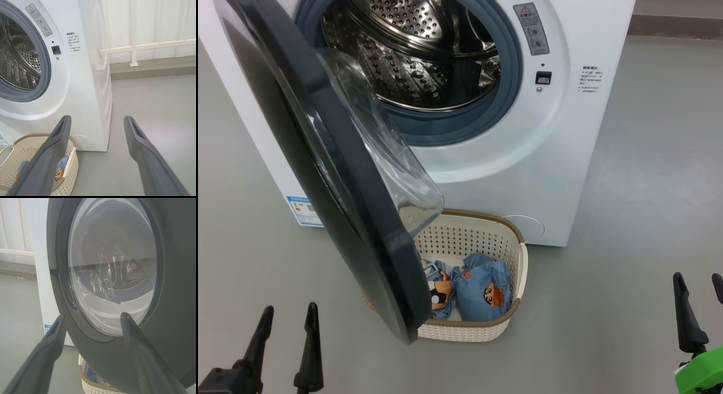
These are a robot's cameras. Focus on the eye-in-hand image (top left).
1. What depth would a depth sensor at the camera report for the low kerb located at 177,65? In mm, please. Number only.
1133
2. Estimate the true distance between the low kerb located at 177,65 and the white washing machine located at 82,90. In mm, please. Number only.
1028
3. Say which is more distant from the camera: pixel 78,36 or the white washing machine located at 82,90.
white washing machine located at 82,90
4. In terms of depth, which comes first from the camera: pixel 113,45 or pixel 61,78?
pixel 61,78
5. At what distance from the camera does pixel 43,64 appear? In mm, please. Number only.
410
